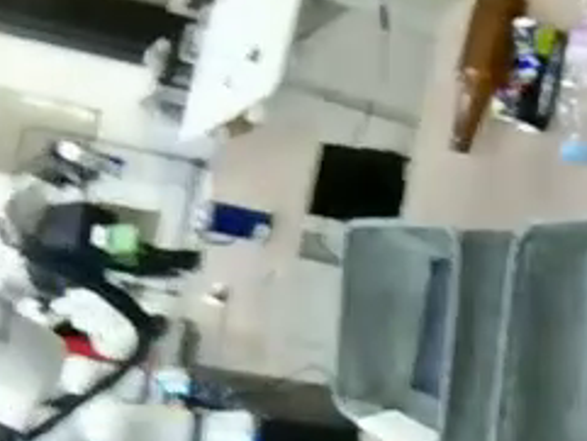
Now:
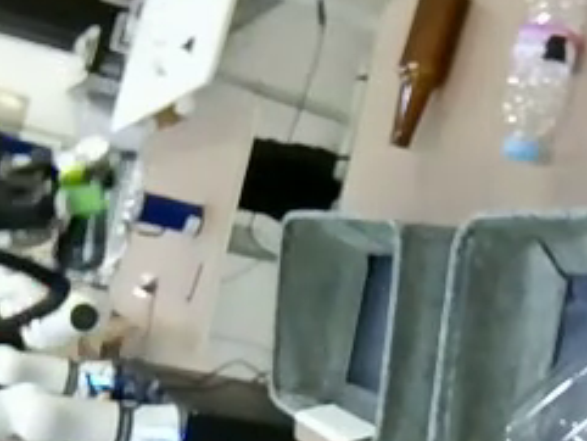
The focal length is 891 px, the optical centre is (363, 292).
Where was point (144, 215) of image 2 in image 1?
[215, 224]
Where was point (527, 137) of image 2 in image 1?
[583, 140]
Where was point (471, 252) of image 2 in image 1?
[529, 258]
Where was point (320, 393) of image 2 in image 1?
[384, 399]
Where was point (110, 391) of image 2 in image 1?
[184, 398]
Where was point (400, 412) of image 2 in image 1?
[461, 419]
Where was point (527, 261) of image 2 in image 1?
[586, 266]
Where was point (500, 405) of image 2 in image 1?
[561, 411]
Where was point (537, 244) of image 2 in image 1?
out of view
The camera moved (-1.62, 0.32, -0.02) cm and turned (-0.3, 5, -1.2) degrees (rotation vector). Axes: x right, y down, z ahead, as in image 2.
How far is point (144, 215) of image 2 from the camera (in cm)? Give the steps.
Match in image 1: (215, 224)
Lens distortion: small
Corrected for the turn = (215, 224) rotated by (0.3, -5, 1.2) degrees = (135, 214)
Shift in x = 135 - 144 = -9 px, too small to triangulate
Depth by eye ≈ 190.2 cm
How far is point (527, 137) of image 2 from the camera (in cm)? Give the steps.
Match in image 1: (583, 140)
Lens distortion: too large to triangulate
Depth by eye ≈ 78.1 cm
